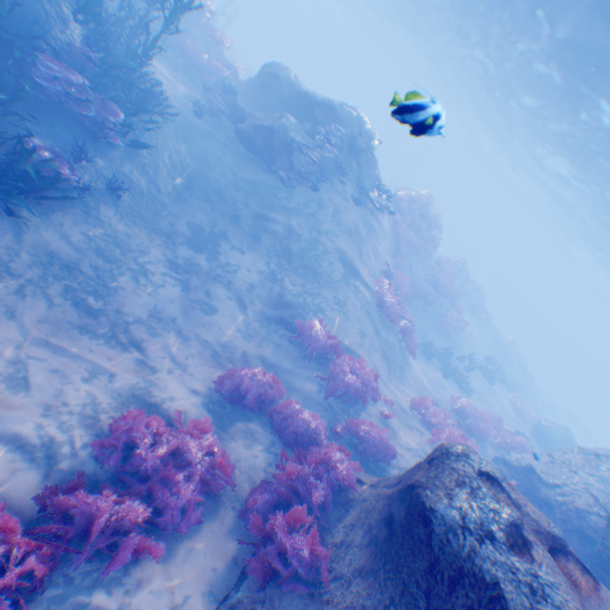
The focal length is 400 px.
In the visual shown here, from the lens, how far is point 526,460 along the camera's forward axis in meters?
13.1

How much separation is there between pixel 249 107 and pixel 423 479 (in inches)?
625

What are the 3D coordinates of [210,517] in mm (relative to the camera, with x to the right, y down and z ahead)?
(-1488, 3318, 6517)

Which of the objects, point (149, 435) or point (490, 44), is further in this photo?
point (490, 44)

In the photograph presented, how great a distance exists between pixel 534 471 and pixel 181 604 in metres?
11.3

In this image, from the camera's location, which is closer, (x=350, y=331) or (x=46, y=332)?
(x=46, y=332)

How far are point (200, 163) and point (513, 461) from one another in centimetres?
1441

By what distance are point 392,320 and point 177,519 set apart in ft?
35.2

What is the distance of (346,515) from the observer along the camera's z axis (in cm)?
694

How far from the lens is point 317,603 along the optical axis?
5.70 metres

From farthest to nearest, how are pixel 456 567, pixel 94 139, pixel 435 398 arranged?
pixel 435 398, pixel 94 139, pixel 456 567

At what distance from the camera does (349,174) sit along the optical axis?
16127mm

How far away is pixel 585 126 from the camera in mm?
21061

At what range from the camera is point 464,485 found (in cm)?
562

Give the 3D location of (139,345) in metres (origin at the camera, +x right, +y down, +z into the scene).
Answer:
(-3.51, 0.84, 8.64)

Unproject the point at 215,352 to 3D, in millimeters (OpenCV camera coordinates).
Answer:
(-2148, 1128, 9756)

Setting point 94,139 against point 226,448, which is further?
point 94,139

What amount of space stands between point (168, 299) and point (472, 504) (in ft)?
24.7

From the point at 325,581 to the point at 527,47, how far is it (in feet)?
79.7

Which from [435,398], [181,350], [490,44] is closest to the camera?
[181,350]

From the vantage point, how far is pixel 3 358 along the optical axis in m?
6.62

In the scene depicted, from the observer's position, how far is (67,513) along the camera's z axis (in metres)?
5.53

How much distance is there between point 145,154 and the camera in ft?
37.3
